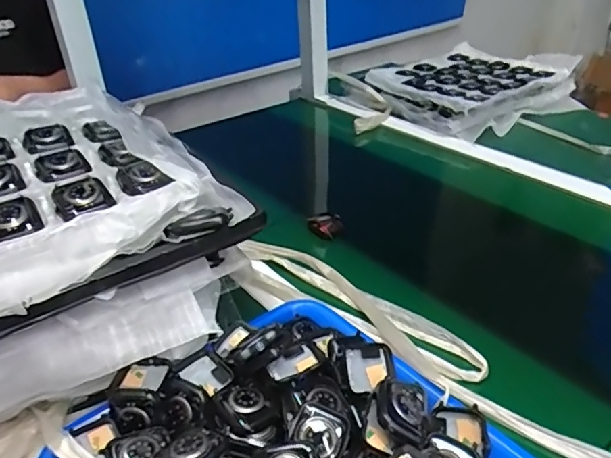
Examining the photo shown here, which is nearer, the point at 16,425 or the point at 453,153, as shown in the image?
the point at 16,425

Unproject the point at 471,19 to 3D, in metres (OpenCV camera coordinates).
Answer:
(0.643, -0.813, 1.991)

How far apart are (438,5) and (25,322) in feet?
6.170

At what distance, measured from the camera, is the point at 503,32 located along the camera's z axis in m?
2.107

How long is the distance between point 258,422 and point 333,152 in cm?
78.6

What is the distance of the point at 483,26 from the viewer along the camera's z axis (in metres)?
2.045

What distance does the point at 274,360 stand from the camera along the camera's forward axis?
1.260 feet

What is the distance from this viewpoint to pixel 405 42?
1.902 metres

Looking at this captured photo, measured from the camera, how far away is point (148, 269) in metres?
0.369

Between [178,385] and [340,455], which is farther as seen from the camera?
[178,385]

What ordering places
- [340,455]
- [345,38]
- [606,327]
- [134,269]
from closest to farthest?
[340,455]
[134,269]
[606,327]
[345,38]

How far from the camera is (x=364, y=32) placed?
1.703 m

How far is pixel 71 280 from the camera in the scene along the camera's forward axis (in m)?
0.329

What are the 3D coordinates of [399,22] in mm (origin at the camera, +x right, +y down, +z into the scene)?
(327, -720, 1792)

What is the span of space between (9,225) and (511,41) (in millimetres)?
2230

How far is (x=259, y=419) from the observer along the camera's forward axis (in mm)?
356

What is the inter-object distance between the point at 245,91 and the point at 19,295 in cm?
137.6

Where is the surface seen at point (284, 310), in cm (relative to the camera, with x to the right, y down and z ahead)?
(-1.8, 7.3, 45.7)

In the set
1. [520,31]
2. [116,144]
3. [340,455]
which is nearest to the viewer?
[340,455]

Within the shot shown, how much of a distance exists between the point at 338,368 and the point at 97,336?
0.574ft

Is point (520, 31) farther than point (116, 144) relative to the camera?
Yes

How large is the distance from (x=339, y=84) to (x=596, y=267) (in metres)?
0.596

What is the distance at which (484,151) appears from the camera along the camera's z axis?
780 millimetres
